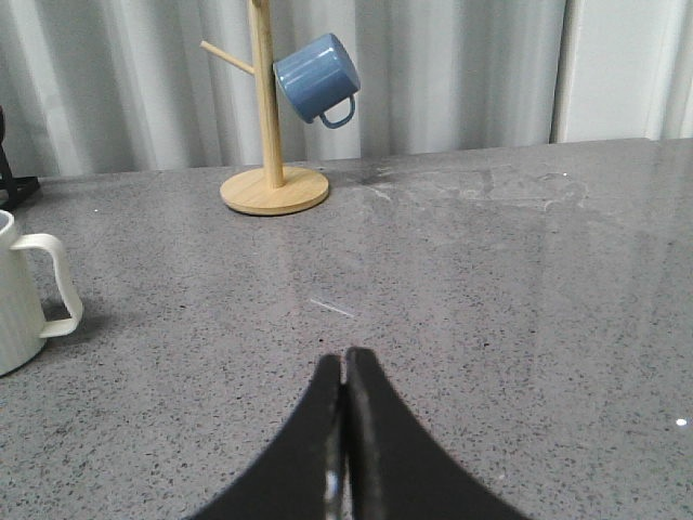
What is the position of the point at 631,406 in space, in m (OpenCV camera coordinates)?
(0.164, 0.090, 0.306)

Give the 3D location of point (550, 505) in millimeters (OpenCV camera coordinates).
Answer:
(98, 122, 255)

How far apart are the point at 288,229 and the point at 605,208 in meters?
0.325

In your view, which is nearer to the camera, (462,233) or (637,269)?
(637,269)

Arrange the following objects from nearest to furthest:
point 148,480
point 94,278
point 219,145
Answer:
point 148,480 < point 94,278 < point 219,145

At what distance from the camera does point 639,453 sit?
27.8cm

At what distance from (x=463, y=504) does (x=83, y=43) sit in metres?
0.789

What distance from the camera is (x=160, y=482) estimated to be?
27.9 centimetres

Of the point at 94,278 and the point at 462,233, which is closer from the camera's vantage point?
the point at 94,278

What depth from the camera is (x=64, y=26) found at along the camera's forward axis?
0.684 meters

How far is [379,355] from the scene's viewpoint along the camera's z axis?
359 mm

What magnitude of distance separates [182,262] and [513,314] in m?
0.296

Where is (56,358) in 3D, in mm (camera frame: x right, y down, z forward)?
(-202, 78, 380)

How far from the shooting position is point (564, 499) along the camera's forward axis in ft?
0.843

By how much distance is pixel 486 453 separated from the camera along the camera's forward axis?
0.284 m

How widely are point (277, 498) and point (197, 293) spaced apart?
40.0cm

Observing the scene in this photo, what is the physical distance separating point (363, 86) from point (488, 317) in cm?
44.5

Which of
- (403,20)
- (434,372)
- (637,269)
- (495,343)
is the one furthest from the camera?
(403,20)

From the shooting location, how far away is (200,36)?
70.6 cm

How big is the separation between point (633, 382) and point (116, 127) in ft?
2.317

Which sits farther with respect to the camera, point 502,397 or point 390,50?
point 390,50

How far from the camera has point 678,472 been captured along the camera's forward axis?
26.6 centimetres

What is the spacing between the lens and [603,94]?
721mm
